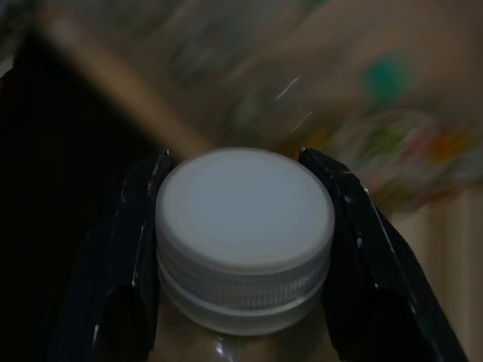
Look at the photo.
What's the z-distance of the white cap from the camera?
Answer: 7.4 centimetres
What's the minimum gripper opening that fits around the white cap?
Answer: 3.1 centimetres
